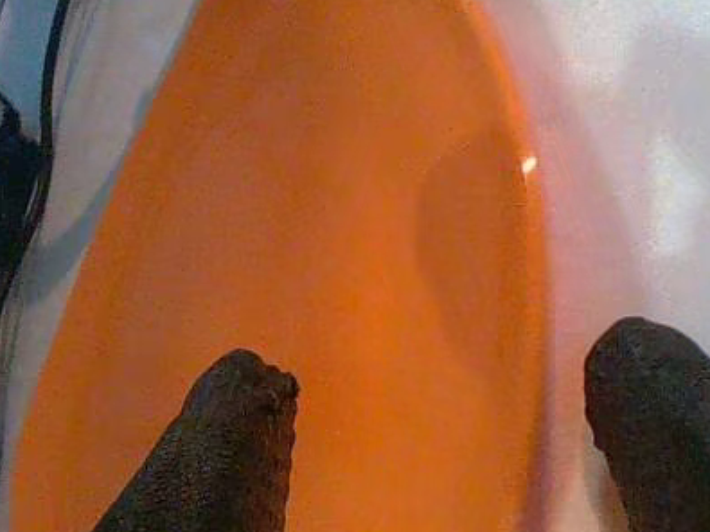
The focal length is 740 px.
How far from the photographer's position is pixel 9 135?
0.42 m

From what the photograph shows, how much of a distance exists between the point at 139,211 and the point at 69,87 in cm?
18.8

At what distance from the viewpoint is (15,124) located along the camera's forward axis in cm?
42.9

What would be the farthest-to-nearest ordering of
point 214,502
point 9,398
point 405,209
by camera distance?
point 9,398
point 405,209
point 214,502

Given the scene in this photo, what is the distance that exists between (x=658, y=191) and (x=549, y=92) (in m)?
0.03

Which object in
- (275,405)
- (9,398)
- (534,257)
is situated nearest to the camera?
(275,405)

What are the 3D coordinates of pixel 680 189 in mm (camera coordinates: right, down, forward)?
(51, -12, 113)

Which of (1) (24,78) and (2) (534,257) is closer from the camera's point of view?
(2) (534,257)

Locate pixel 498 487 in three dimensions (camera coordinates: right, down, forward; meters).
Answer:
(0.022, 0.035, 0.110)

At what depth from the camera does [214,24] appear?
240 millimetres

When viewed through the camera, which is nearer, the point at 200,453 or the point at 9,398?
the point at 200,453

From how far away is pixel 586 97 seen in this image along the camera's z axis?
0.431 feet

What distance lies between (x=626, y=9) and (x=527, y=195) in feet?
0.13

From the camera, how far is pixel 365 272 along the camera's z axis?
16.5 cm

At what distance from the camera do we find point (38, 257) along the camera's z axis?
1.253ft

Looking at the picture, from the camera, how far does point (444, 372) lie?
0.13 metres

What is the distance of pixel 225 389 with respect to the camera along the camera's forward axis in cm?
8.8

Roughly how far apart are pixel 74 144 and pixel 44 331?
0.329 feet

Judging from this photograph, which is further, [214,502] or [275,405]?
[275,405]

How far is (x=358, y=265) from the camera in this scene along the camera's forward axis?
167mm

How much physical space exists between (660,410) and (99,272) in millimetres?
239

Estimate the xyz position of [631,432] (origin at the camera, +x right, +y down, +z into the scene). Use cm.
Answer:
(3.4, 2.0, 8.6)

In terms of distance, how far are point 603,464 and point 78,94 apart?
37.4cm
